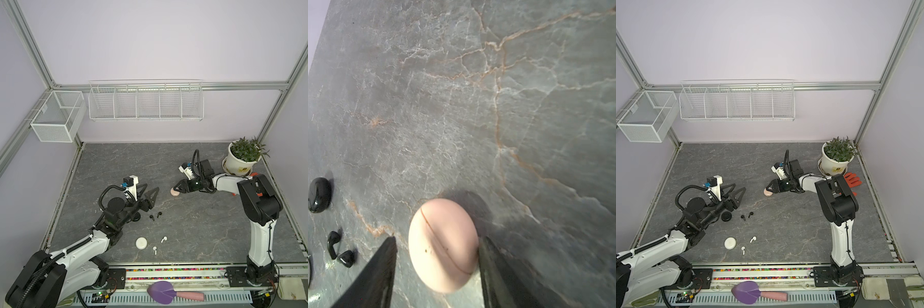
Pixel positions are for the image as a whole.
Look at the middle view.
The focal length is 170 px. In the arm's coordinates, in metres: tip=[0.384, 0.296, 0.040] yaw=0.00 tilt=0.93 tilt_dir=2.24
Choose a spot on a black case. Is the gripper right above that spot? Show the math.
Black case: pixel (319, 194)
Spot straight below the gripper: (441, 244)
Offset right in the picture ≈ -0.226 m
Offset up in the picture ≈ 0.021 m
Picture right, in the arm's axes = (cos(yaw), sin(yaw)) = (cos(0.00), sin(0.00)) = (1.000, 0.000)
Picture up, in the arm's axes = (-sin(yaw), cos(yaw)) = (0.000, 1.000)
Move = offset right · picture right + offset up · picture up = -0.226 · (1.000, 0.000) + 0.021 · (0.000, 1.000) = (-0.226, 0.021) m
Target = tip + move = (0.384, 0.296) + (-0.226, 0.021) = (0.158, 0.317) m
Distance to move = √((-0.226)² + 0.021²) = 0.227 m
Lined up (within 0.02 m)? 0.227 ≥ 0.02, so no
